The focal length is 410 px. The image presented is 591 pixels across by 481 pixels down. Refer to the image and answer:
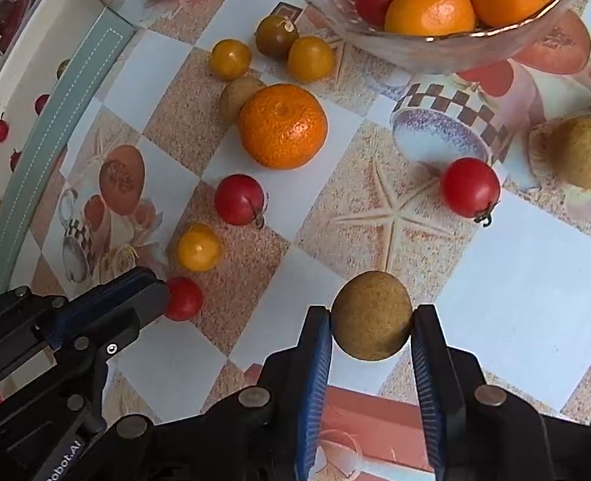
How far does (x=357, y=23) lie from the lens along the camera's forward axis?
0.527 feet

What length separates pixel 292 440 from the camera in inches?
2.73

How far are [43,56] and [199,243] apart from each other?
339 mm

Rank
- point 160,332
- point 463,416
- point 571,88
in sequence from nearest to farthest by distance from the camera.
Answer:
1. point 463,416
2. point 571,88
3. point 160,332

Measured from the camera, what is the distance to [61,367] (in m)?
0.13

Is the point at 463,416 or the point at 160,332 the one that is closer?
the point at 463,416

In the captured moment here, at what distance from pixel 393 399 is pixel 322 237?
0.241 ft

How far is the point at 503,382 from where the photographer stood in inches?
5.19

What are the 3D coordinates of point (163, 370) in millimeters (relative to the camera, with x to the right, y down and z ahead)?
(-74, 70, 208)

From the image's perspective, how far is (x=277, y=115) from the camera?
15.6cm

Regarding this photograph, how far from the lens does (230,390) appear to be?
0.19 meters

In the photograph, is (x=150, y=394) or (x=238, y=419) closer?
(x=238, y=419)

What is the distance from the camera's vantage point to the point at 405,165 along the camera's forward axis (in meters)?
0.16

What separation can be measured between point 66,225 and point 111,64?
0.407ft

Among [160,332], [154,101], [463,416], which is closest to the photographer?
[463,416]

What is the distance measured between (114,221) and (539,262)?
23.3 centimetres

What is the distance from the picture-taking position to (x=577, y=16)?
5.06 inches

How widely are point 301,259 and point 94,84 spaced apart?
8.80 inches

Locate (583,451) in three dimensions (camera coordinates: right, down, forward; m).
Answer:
(0.051, 0.041, 0.055)

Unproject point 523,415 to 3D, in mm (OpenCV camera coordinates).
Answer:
(41, 34, 63)

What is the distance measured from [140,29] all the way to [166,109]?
0.307 feet

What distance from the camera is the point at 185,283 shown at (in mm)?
193

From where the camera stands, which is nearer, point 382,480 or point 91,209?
point 382,480
